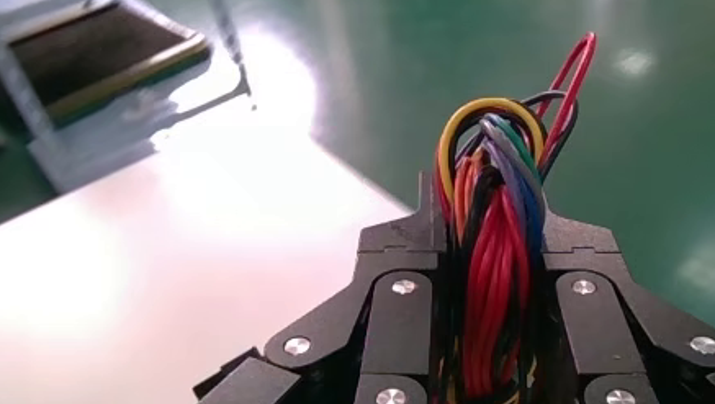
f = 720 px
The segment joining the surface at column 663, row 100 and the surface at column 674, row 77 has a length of 0.14 m.
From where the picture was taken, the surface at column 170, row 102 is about 1.75 m away.
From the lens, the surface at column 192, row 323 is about 0.80 m away.
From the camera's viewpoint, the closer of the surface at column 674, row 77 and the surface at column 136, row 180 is the surface at column 136, row 180.
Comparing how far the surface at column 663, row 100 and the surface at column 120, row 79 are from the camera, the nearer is the surface at column 120, row 79.
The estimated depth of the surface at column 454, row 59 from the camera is 2.47 m.
